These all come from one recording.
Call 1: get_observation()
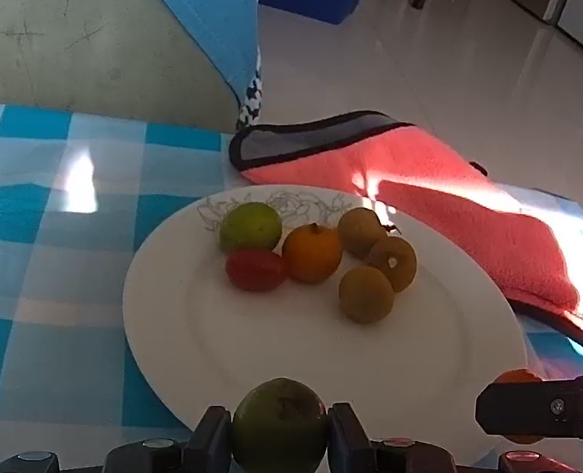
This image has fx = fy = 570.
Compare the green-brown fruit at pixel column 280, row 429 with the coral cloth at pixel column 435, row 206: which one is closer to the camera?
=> green-brown fruit
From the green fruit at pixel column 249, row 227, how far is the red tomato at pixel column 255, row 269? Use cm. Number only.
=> 2.4
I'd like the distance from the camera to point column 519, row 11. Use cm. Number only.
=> 281.5
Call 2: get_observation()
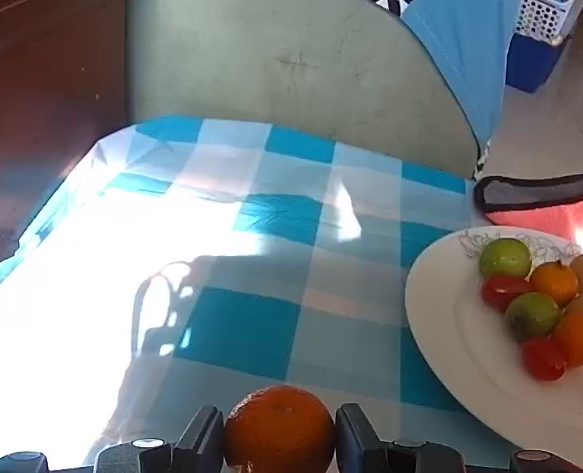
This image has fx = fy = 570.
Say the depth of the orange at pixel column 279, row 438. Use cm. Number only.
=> 12.9
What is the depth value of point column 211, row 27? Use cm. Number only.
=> 44.0
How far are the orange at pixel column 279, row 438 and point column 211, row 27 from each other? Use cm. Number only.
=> 38.6
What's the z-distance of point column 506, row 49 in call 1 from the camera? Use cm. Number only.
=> 206.0
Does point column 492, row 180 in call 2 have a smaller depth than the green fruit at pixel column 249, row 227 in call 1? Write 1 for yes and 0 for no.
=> 0
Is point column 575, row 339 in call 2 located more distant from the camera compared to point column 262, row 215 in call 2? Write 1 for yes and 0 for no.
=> 0
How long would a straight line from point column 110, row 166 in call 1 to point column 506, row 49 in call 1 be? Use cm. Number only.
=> 207.8
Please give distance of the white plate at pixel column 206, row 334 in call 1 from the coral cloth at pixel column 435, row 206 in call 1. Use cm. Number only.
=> 17.9
